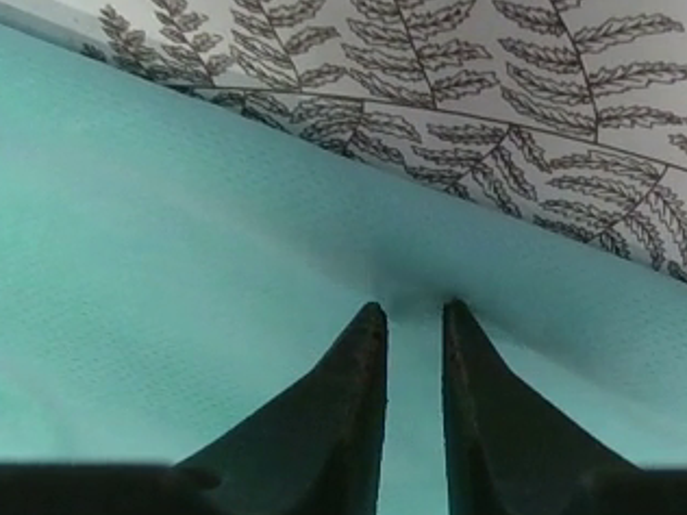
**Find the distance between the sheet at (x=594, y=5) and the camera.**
0.112 metres

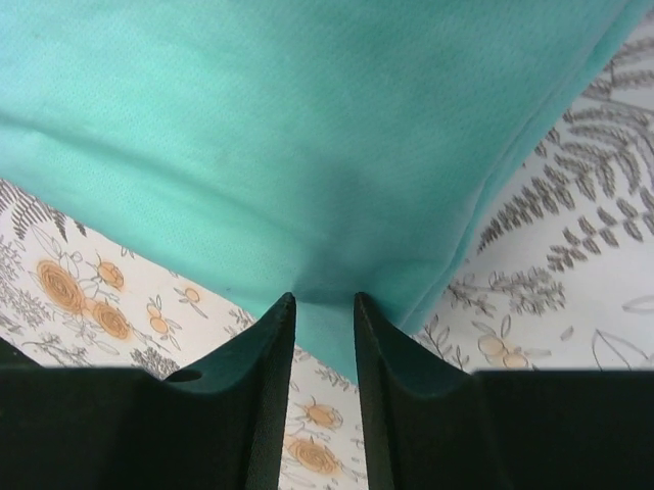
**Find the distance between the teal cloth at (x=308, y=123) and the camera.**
0.111 metres

